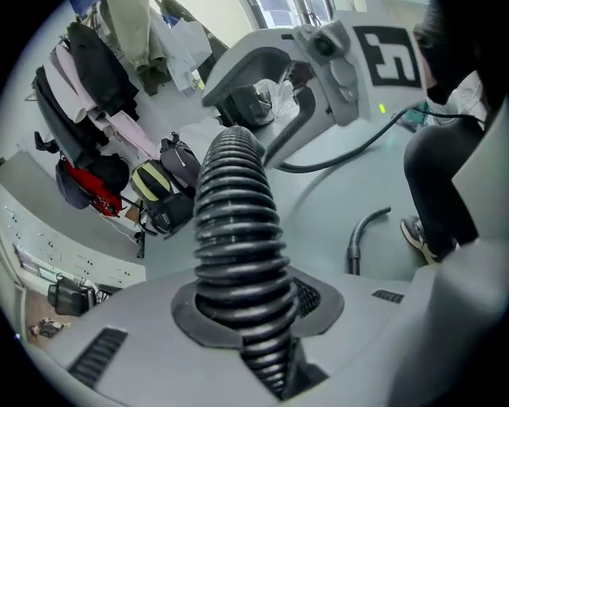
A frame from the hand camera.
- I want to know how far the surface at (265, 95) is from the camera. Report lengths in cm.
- 108.8 cm.
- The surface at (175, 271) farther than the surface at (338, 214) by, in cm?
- 10.7 cm.
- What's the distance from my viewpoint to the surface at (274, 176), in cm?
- 69.3 cm.
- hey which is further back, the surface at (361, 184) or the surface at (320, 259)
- The surface at (361, 184).
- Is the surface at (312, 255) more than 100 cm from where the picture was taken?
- No.
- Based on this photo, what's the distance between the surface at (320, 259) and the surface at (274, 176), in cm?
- 49.3 cm.
